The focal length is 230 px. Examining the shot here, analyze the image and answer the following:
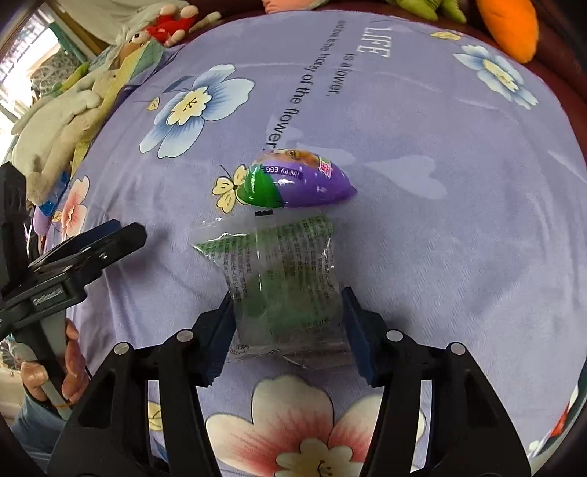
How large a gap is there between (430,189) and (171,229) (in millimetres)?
205

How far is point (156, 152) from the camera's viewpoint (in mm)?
220

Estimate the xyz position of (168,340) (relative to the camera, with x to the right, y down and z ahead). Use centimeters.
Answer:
(-4.6, 3.9, 7.1)

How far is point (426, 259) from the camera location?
119mm

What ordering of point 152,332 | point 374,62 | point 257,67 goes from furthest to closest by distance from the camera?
point 257,67, point 374,62, point 152,332

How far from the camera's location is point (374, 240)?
13.1cm

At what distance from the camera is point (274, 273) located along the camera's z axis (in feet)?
0.364

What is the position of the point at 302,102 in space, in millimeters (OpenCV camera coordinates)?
(11, -121, 178)

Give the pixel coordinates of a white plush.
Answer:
[54,122]

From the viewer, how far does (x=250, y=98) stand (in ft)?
0.653

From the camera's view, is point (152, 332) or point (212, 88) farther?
point (212, 88)

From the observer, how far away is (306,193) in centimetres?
11.7

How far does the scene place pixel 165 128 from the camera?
0.758 ft

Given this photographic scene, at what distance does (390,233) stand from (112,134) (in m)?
0.488

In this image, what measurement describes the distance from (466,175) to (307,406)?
19.1 centimetres

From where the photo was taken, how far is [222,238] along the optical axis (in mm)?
119

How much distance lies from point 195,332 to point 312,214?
8.3 cm

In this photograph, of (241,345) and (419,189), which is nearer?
(241,345)

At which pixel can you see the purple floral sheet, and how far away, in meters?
(422,239), 0.123 meters
